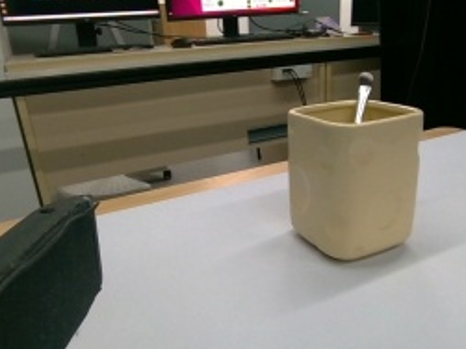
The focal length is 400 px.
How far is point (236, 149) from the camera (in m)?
1.666
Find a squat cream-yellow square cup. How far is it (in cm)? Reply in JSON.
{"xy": [353, 160], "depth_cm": 27.5}
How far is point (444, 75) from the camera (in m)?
1.504
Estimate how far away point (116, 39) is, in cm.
202.1
